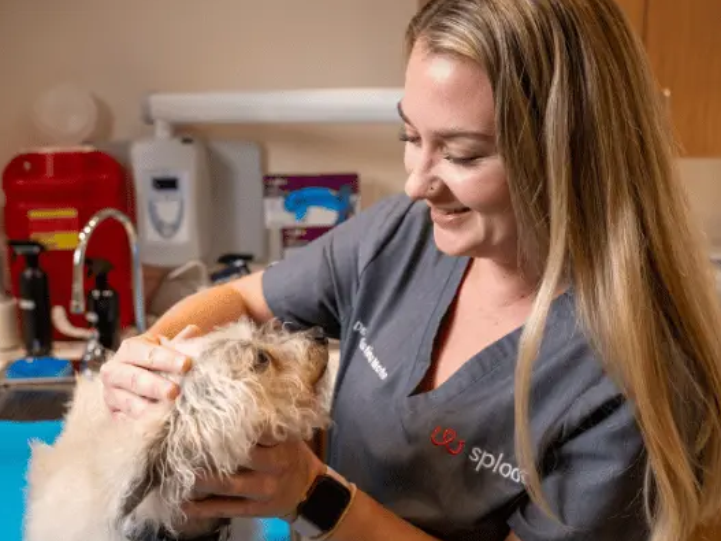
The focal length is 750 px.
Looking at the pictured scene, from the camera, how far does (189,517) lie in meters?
0.89

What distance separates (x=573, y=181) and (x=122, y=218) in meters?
1.29

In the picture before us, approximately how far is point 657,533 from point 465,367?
12.3 inches

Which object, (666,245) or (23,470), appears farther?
(23,470)

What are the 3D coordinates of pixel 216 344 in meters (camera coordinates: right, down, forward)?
(-0.18, 0.09, 0.95)

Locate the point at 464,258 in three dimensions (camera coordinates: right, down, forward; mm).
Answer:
(160, -19, 1158)

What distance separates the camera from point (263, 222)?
2287 mm

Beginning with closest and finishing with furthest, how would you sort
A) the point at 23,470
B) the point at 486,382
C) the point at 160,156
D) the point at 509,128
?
the point at 509,128, the point at 486,382, the point at 23,470, the point at 160,156

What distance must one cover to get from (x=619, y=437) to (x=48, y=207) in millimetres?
1688

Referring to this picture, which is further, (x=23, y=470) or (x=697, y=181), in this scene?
(x=697, y=181)

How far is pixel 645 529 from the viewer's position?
0.91 metres

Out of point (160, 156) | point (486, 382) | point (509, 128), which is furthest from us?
point (160, 156)

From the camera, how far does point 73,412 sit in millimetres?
1076

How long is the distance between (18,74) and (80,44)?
199 mm

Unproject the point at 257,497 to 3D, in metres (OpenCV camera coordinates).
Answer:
(-0.12, 0.26, 0.84)

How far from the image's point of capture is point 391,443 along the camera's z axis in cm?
106

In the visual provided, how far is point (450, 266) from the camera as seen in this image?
1162 mm

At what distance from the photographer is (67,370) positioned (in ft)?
6.44

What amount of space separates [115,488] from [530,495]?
50 centimetres

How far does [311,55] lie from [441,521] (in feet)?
5.14

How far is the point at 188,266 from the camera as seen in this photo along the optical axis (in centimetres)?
215

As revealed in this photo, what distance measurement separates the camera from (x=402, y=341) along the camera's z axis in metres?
1.12
